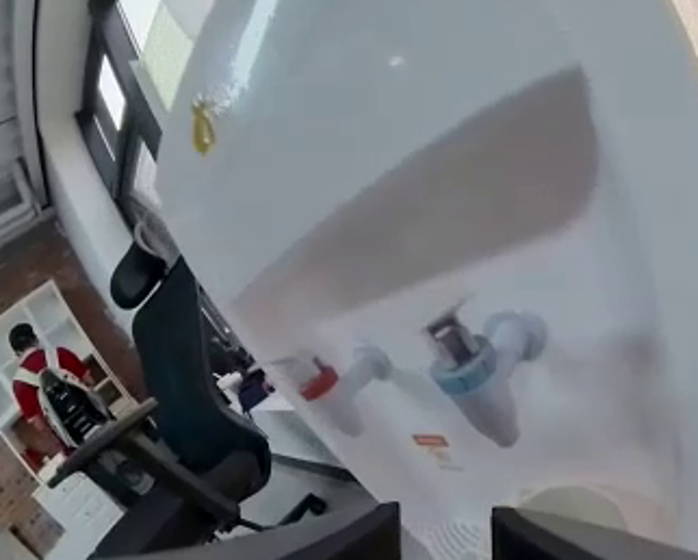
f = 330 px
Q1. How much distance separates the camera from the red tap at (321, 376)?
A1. 18.7 centimeters

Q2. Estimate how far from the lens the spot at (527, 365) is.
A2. 13.7 centimeters

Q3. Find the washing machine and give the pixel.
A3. I can't spot any washing machine.

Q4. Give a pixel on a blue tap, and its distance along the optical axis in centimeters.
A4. (477, 357), 10.1 centimeters

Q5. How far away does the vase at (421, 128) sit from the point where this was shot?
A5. I can't find the vase in this picture.

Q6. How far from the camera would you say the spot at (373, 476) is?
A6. 26.3 centimeters

